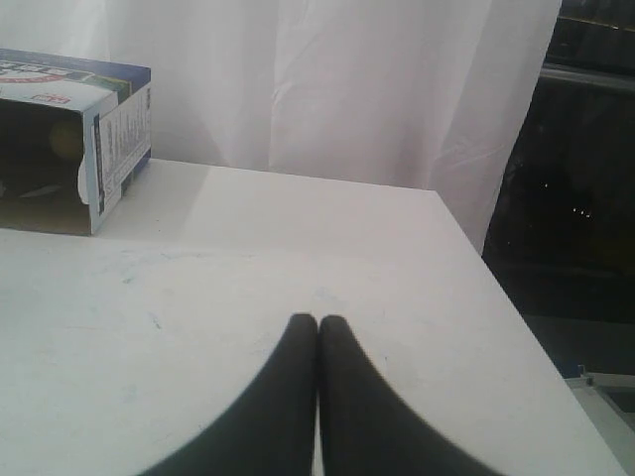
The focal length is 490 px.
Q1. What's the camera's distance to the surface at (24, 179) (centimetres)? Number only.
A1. 63

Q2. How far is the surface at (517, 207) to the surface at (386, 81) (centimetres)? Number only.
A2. 69

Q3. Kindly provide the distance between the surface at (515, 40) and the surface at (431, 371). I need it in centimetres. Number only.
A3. 58

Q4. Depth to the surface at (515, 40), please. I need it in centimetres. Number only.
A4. 77

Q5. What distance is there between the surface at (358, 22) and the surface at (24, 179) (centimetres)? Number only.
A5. 52

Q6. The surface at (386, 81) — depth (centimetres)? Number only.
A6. 80

